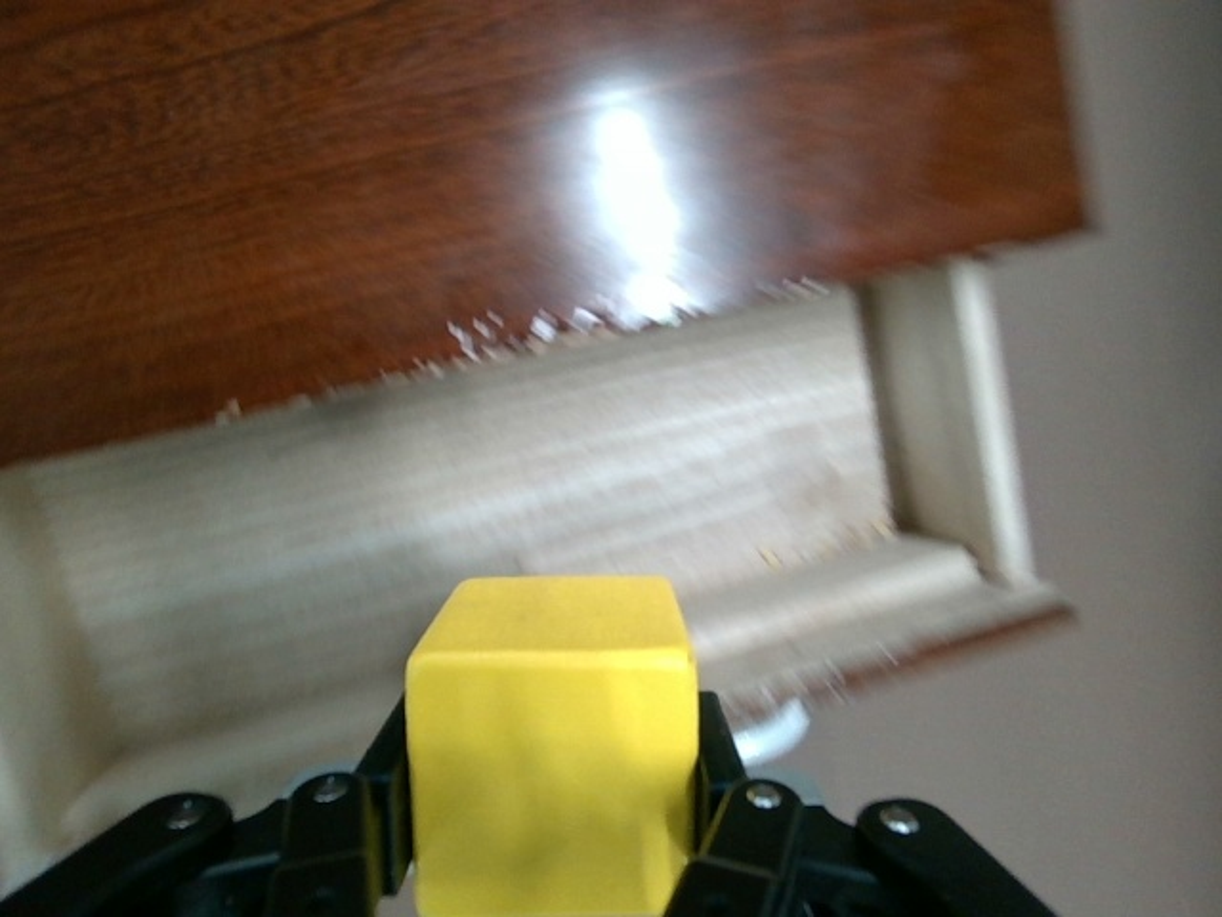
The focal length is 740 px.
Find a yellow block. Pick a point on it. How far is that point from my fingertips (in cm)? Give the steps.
Where the fingertips would meet: at (567, 730), depth: about 16.4 cm
Yellow block: at (554, 721), depth: about 12.7 cm
Ahead = object depth - fingertip depth = 12.7 - 16.4 = -3.7 cm
Right of the fingertips: about 0.0 cm
Down from the fingertips: about -1.5 cm
Distance = sqrt(ahead^2 + right^2 + down^2) = sqrt((-3.7)^2 + 0.0^2 + (-1.5)^2) = 4.0 cm
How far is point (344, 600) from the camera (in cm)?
25.5
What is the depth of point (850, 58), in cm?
18.1
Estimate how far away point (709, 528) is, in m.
0.275
